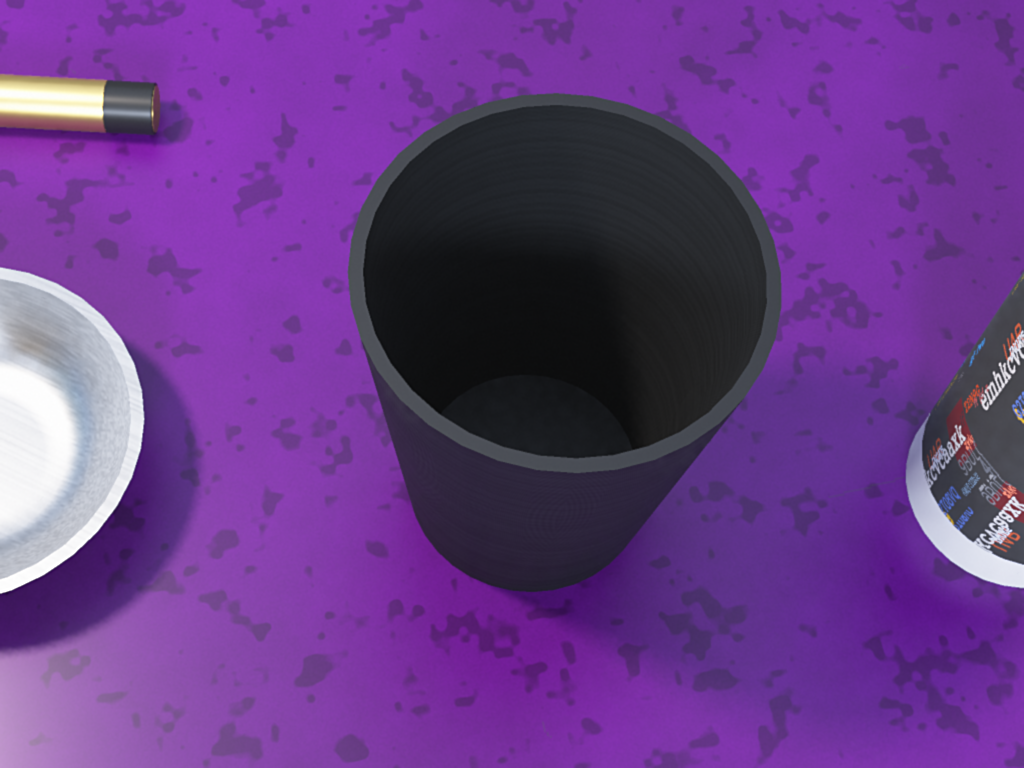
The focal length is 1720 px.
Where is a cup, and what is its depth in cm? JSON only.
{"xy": [556, 325], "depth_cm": 42.8}
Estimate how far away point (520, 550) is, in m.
0.386
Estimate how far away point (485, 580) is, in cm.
42.3
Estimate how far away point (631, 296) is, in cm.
40.7
